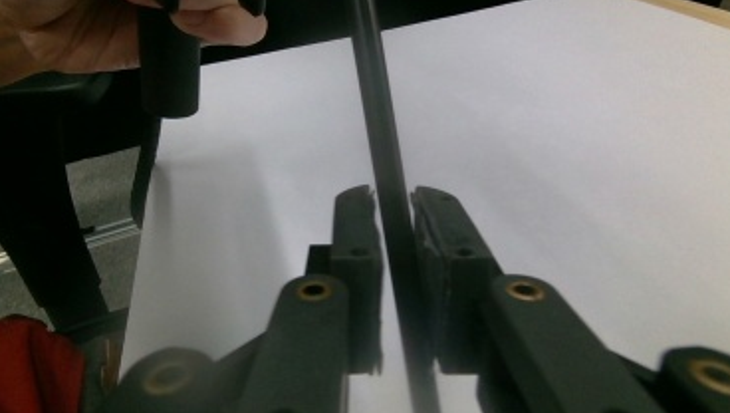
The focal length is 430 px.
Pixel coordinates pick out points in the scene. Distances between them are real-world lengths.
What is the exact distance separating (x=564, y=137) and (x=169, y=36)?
24.4 centimetres

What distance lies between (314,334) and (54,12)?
0.18 meters

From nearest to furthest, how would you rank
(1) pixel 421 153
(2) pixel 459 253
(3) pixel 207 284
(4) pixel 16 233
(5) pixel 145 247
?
(2) pixel 459 253, (3) pixel 207 284, (5) pixel 145 247, (1) pixel 421 153, (4) pixel 16 233

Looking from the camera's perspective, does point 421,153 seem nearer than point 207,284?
No

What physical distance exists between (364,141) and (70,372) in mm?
238

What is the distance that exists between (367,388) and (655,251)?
6.01 inches

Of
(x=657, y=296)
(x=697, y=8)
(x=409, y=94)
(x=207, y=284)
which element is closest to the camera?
(x=657, y=296)

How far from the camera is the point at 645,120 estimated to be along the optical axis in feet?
0.97

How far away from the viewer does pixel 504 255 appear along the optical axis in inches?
8.64

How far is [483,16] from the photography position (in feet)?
1.57

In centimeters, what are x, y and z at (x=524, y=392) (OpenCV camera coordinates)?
(2.0, 2.3, 5.4)

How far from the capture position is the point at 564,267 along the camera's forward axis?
21.0cm

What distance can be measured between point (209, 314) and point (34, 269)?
33.1cm

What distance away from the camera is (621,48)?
37.8 centimetres

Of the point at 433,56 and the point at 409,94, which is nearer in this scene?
the point at 409,94

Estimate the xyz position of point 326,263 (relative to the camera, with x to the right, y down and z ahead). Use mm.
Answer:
(-8, 11, 86)

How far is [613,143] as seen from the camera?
0.913 ft

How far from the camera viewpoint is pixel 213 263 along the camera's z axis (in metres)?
0.24

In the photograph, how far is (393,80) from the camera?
383 millimetres

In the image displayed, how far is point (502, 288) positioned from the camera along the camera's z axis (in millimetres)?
71

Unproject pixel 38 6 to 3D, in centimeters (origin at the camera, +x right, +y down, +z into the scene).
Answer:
(-12.7, -7.8, 16.1)

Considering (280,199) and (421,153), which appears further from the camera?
(421,153)

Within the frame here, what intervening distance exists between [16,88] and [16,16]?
177 millimetres
